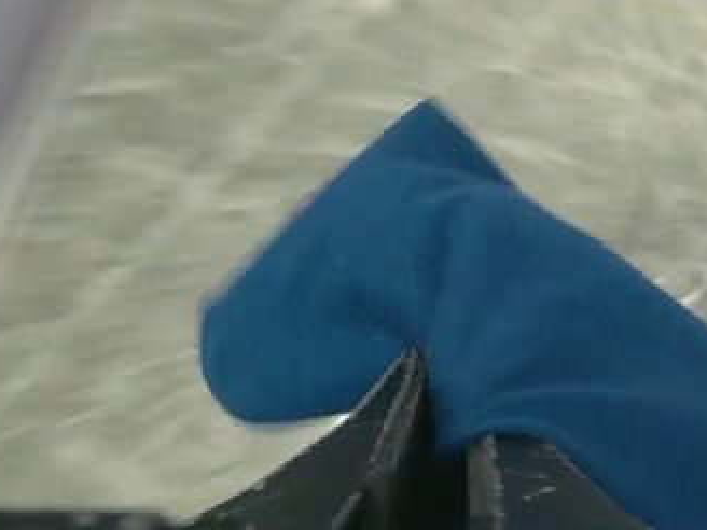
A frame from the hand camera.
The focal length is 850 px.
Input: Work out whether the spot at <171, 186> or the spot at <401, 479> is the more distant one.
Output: the spot at <171, 186>
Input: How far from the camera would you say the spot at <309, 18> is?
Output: 440 mm
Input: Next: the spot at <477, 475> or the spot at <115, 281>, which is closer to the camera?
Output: the spot at <477, 475>
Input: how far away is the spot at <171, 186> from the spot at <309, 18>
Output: 110 mm
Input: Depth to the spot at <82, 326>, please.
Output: 424 mm
